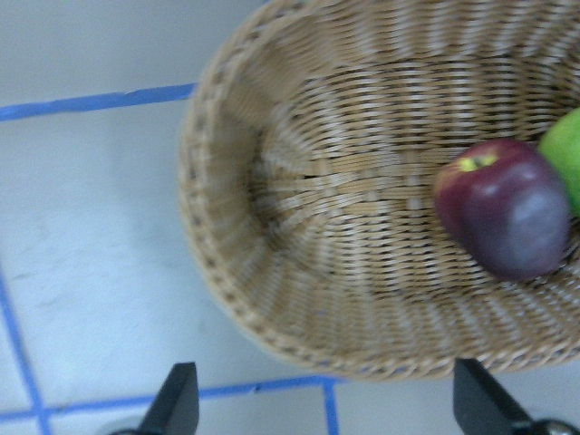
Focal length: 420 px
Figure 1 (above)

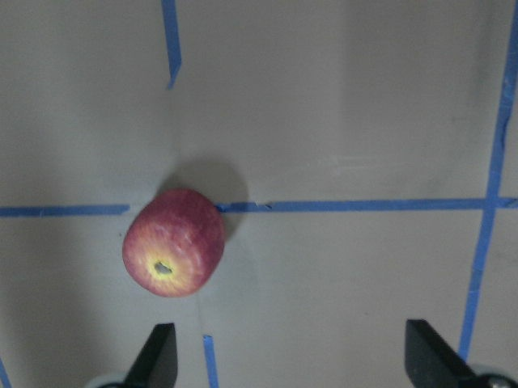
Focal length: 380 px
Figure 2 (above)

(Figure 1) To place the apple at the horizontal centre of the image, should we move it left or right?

Left.

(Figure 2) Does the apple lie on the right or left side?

Left.

